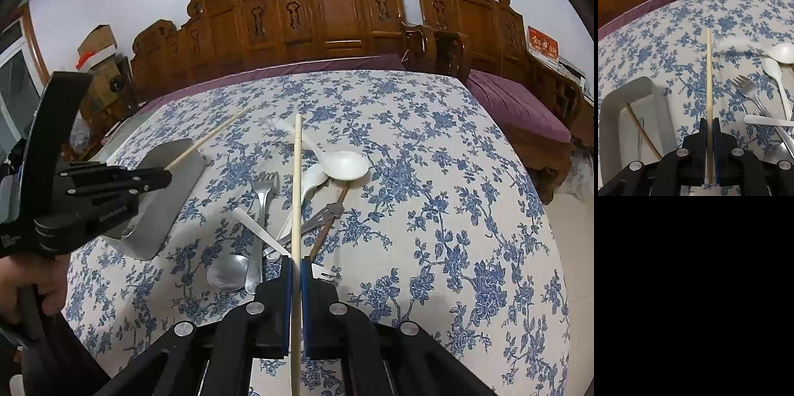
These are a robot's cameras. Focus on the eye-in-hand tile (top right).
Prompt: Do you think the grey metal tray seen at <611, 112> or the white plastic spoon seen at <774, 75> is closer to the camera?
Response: That would be the white plastic spoon.

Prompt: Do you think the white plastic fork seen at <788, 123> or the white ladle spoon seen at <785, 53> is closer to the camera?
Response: That would be the white plastic fork.

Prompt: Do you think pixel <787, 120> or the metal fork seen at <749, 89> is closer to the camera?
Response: That would be pixel <787, 120>.

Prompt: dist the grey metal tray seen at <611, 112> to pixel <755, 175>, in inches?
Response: Roughly 11.4 in.

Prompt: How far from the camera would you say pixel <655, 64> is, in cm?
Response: 33.9 cm from the camera.

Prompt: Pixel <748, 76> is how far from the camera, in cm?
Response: 25.3 cm or so.

